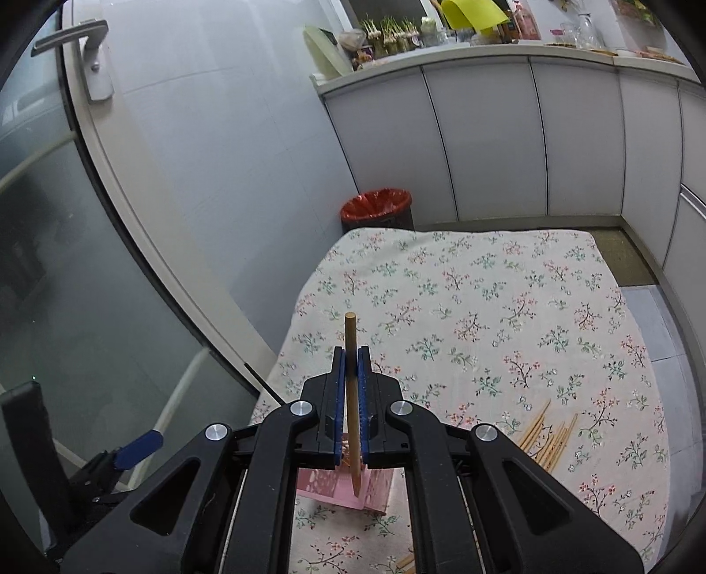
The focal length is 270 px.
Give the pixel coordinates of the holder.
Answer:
[336,489]

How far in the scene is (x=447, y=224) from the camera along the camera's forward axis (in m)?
1.08

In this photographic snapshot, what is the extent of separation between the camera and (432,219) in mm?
1093

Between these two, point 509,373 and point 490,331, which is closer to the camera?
point 509,373

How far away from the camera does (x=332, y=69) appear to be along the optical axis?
864 millimetres

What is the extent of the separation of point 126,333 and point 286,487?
1.074 ft

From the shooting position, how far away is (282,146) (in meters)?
0.69

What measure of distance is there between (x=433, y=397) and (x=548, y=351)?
0.583 feet

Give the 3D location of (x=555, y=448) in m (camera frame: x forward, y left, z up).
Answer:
(0.203, -0.231, -0.182)

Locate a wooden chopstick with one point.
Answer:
[351,397]

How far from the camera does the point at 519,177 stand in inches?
32.79

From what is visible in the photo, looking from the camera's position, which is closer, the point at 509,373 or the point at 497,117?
the point at 509,373

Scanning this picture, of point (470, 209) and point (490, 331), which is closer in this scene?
point (490, 331)

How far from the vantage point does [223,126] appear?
0.50 meters

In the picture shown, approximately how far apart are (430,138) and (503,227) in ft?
1.53

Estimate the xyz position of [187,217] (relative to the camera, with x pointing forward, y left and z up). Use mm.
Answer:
(444, 321, 138)

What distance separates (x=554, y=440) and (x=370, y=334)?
0.33 meters

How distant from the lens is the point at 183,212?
0.44m

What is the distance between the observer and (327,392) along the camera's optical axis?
3.60 inches
